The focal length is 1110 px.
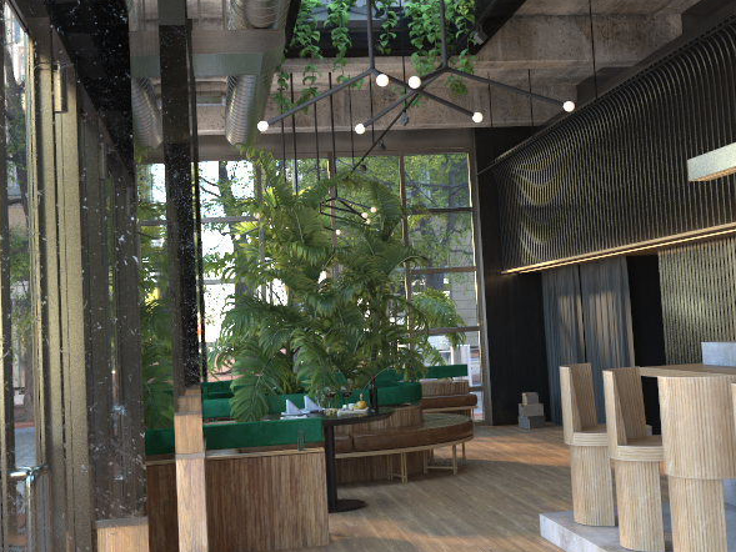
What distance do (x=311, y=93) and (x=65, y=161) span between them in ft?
27.9

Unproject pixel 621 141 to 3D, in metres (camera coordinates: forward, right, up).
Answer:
(10.39, 2.40, 1.27)

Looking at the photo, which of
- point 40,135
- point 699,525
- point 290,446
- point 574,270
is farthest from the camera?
point 574,270

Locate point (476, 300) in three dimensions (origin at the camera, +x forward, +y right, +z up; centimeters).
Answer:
(1509, 148, -33)

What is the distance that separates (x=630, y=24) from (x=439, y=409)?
18.4 ft

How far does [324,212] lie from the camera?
1381 cm

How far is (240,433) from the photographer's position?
7.47 m

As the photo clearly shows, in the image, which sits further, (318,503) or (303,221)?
(303,221)

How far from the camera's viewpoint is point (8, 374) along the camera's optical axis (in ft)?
4.96

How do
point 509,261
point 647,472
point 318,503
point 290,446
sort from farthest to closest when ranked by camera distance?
point 509,261, point 290,446, point 318,503, point 647,472

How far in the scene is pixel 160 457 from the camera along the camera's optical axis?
6.26 feet

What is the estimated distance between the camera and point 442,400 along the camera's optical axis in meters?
14.3

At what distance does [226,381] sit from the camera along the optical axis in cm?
1421

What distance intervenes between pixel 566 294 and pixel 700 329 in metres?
3.70

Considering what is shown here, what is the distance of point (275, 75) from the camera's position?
13093 millimetres

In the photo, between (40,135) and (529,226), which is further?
(529,226)

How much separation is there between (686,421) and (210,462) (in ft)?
11.1

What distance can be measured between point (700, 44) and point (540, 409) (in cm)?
679

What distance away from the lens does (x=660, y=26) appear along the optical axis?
11.2 meters

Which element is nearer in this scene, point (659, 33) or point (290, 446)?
point (290, 446)

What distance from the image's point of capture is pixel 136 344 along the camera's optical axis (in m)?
1.54

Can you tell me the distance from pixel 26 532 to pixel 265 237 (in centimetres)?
1333

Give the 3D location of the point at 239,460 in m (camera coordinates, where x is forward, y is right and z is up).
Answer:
(7.44, -0.85, -1.22)
